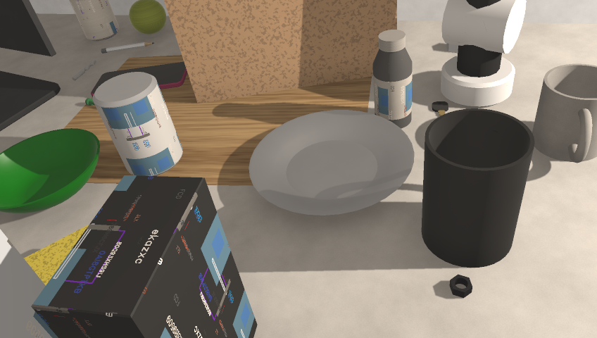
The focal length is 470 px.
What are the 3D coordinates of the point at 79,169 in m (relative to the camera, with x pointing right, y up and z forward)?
(-0.283, 0.000, 0.610)

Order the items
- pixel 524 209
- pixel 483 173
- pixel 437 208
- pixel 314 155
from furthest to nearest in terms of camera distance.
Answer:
pixel 314 155 > pixel 524 209 > pixel 437 208 > pixel 483 173

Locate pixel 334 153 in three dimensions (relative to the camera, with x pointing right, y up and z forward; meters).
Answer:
(0.042, 0.018, 0.560)

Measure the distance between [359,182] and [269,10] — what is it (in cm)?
26.9

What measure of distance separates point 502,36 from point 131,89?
0.421m

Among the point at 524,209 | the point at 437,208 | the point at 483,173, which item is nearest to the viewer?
the point at 483,173

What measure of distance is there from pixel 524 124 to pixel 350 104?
11.50 inches

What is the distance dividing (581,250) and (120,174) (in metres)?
0.513

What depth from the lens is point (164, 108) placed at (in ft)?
1.828

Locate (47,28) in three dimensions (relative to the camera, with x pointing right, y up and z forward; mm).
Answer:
(-563, 315, 1055)

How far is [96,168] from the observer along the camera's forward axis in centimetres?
61.3

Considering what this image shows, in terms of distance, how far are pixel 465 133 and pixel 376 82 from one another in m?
0.165

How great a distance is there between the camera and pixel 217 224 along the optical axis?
31.6cm

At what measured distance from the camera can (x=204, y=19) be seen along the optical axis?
0.624 m

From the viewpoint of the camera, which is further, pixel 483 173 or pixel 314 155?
pixel 314 155

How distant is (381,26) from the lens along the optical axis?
64.5 centimetres

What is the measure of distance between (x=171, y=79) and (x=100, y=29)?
289 millimetres

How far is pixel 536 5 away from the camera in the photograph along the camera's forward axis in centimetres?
93.5

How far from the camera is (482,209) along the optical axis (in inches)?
14.56

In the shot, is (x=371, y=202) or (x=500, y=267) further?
(x=371, y=202)

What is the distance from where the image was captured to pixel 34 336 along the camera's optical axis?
0.319 m

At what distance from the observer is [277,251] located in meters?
0.463

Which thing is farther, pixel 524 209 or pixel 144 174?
pixel 144 174
